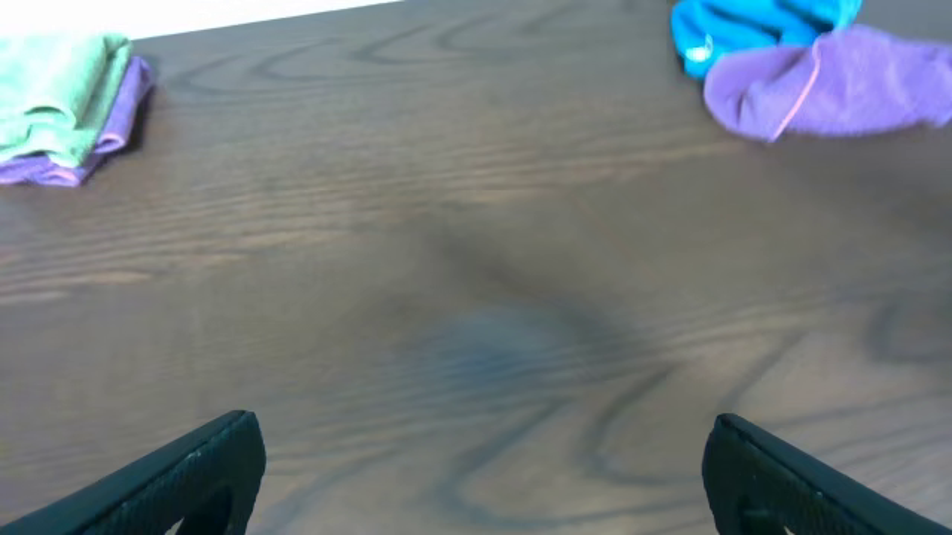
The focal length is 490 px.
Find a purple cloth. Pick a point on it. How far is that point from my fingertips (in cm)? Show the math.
Where the fingertips would meet: pixel (474, 439), depth ≈ 9.5 cm
Purple cloth: pixel (860, 83), depth ≈ 46.4 cm
Ahead = object depth - fingertip depth = 46.4 - 9.5 = 36.9 cm
Right of the fingertips ≈ 37.1 cm
Down from the fingertips ≈ -21.3 cm
Straight-line distance = √(ahead² + right² + down²) = √(36.9² + 37.1² + (-21.3)²) = 56.5 cm
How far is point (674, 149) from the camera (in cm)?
46.2
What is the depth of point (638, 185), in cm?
43.7
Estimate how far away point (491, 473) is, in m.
0.306
